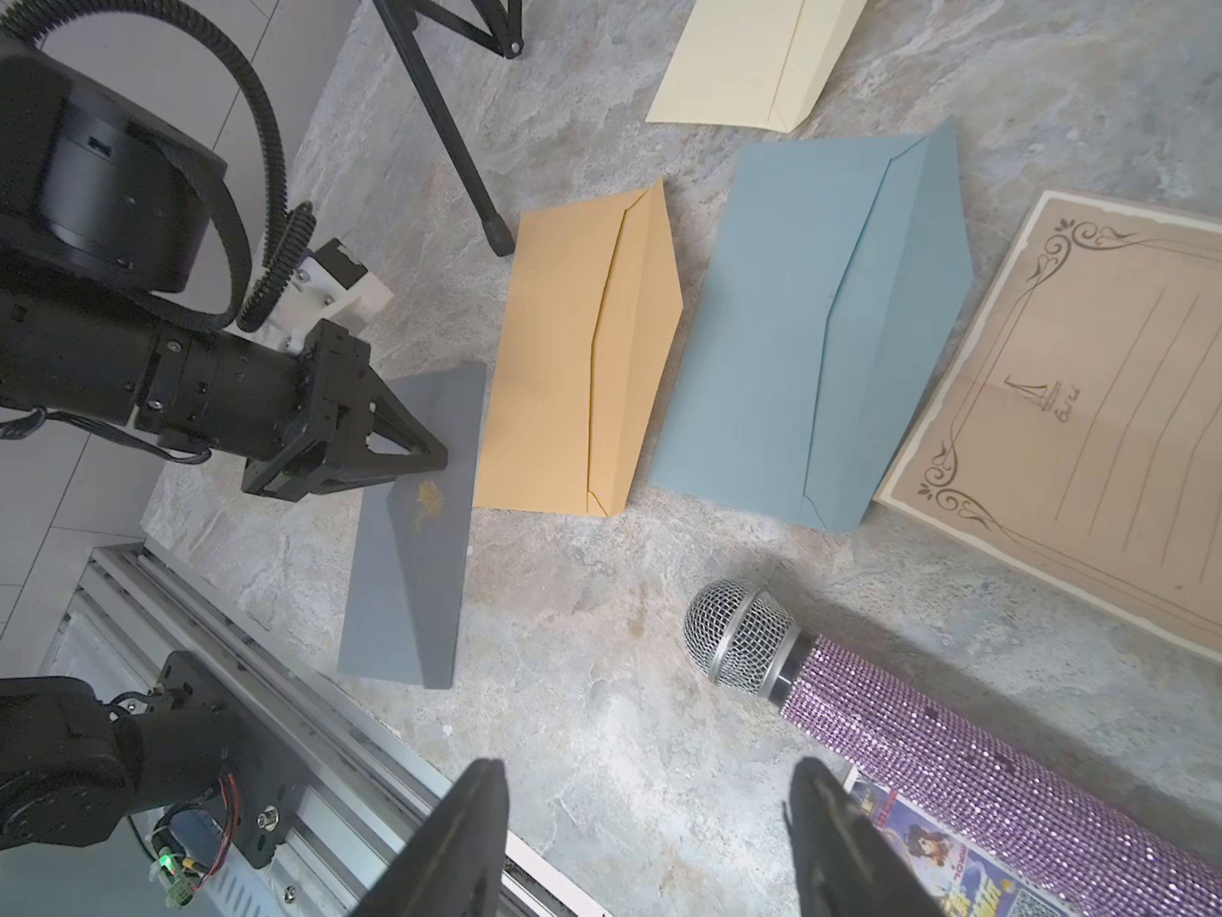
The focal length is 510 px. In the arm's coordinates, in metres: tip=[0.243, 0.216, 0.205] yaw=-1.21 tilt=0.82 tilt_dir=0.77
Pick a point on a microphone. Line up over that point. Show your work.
Microphone: at (1043, 826)
Spot straight below the gripper: (777, 699)
Gap right in the image ≈ 0.094 m
Gap up in the image ≈ -0.037 m
Image right, in the arm's axes = (cos(yaw), sin(yaw)) = (cos(-1.21), sin(-1.21)) = (0.353, -0.936)
Image up, in the arm's axes = (-sin(yaw), cos(yaw)) = (0.936, 0.353)
Move = gap right · image right + gap up · image up = 0.094 · (0.353, -0.936) + (-0.037) · (0.936, 0.353) = (-0.001, -0.101) m
Goal = tip + move = (0.243, 0.216) + (-0.001, -0.101) = (0.242, 0.115) m
Length of the move = √((-0.001)² + (-0.101)²) = 0.101 m
Already lined up (within 0.02 m)? 0.101 ≥ 0.02, so no
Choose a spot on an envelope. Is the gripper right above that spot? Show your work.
Envelope: at (835, 291)
Spot straight below the gripper: (777, 699)
Gap right in the image ≈ 0.041 m
Gap up in the image ≈ 0.207 m
Image right, in the arm's axes = (cos(yaw), sin(yaw)) = (cos(-1.21), sin(-1.21)) = (0.353, -0.936)
Image up, in the arm's axes = (-sin(yaw), cos(yaw)) = (0.936, 0.353)
Move = gap right · image right + gap up · image up = 0.041 · (0.353, -0.936) + 0.207 · (0.936, 0.353) = (0.208, 0.035) m
Goal = tip + move = (0.243, 0.216) + (0.208, 0.035) = (0.451, 0.251) m
Length of the move = √(0.208² + 0.035²) = 0.211 m
Lined up (within 0.02 m)? 0.211 ≥ 0.02, so no
